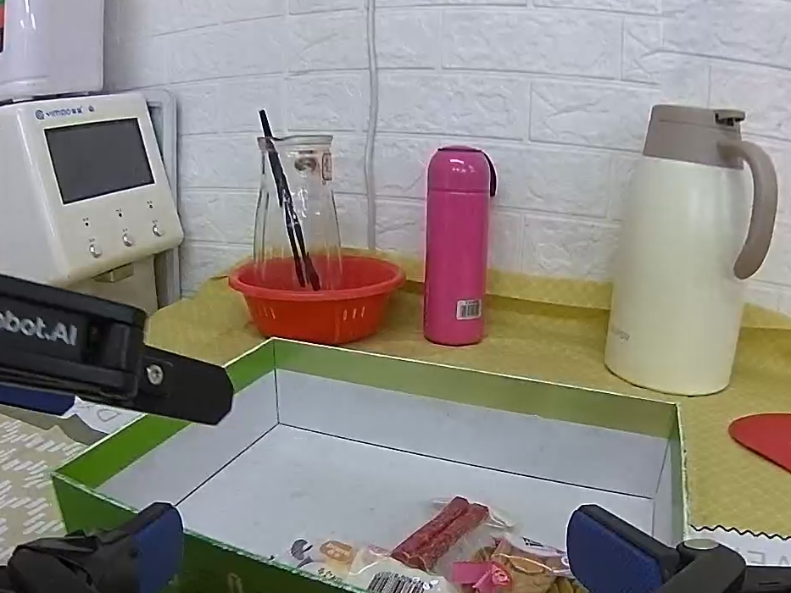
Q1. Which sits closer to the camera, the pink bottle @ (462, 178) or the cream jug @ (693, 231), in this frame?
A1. the cream jug

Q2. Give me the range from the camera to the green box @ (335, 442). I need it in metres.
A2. roughly 0.450 m

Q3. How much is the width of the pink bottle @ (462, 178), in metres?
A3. roughly 0.063 m

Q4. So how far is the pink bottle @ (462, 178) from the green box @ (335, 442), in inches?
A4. roughly 12.0 in

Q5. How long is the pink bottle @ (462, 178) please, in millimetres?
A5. roughly 203 mm

